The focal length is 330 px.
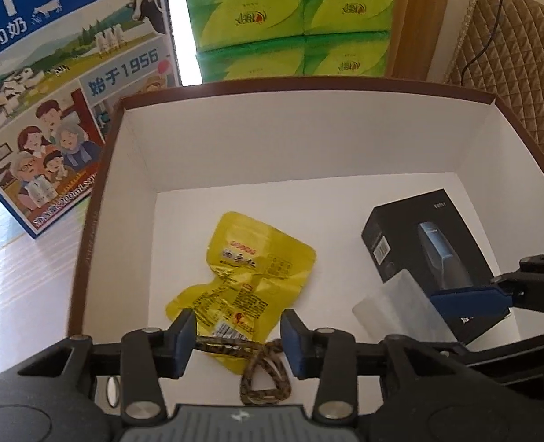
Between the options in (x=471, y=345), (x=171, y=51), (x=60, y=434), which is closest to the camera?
(x=60, y=434)

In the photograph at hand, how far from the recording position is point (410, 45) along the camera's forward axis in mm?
661

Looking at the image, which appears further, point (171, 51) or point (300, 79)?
point (171, 51)

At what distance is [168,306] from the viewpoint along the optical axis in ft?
0.782

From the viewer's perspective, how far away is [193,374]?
0.219 m

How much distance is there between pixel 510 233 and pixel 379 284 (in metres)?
0.150

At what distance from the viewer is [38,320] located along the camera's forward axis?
23.2cm

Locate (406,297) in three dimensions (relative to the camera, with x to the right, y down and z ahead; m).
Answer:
(0.088, 0.048, 0.195)

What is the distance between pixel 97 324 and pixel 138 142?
0.162 m

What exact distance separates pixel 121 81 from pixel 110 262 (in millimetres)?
183

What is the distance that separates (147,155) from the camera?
0.269 m

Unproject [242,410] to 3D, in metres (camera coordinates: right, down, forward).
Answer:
(-0.005, 0.038, 0.058)

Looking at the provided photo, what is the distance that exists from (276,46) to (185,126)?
179mm

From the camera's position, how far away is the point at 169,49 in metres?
0.283

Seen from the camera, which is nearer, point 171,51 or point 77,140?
point 77,140

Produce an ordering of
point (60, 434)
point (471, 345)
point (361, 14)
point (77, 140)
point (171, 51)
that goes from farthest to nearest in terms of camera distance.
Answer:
point (361, 14), point (171, 51), point (77, 140), point (471, 345), point (60, 434)

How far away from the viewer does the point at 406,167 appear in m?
0.330

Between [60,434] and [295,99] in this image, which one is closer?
[60,434]

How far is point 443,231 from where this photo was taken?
244mm

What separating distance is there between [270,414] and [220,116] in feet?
0.760

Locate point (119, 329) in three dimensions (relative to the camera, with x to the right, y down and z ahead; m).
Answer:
(-0.093, 0.066, 0.177)

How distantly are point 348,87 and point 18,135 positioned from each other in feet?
0.906

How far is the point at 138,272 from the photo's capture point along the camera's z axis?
231mm
